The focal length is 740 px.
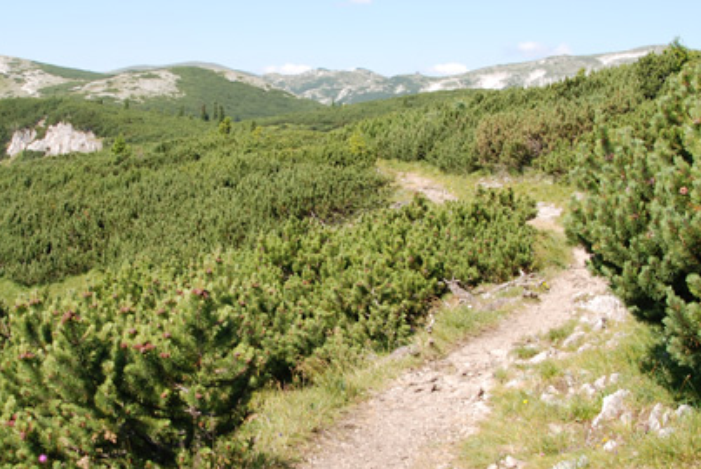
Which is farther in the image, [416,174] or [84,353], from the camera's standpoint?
[416,174]

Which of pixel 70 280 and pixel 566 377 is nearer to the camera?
pixel 566 377

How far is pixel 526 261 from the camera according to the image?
48.2 ft

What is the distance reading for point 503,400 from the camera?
908cm

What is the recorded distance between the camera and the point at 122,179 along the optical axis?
3402 centimetres

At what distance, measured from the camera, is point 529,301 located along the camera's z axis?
13347mm

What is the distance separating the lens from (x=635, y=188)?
684 cm

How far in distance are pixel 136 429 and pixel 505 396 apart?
4.90m

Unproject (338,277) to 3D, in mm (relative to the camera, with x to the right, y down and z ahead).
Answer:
(-295, 752, 13397)

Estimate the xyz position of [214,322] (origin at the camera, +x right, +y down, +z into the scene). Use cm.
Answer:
(-105, 67, 558)

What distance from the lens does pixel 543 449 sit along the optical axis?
24.6 feet

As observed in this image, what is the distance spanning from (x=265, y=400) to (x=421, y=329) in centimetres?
345

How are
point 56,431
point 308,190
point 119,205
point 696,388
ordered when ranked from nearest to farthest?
point 56,431 → point 696,388 → point 308,190 → point 119,205

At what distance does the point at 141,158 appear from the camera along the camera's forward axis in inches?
1508

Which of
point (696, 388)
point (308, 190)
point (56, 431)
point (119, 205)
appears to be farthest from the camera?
point (119, 205)

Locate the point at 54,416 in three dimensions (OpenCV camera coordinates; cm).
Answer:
(-231, 142, 555)

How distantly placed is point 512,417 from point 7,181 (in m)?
34.2

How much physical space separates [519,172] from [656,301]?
19.2 metres

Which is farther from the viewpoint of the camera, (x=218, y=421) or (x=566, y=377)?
(x=566, y=377)

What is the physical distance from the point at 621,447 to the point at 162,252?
19.6 meters

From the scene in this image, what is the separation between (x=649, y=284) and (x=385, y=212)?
11359 mm

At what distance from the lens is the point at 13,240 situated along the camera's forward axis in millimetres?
28157

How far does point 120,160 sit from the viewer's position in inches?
1500
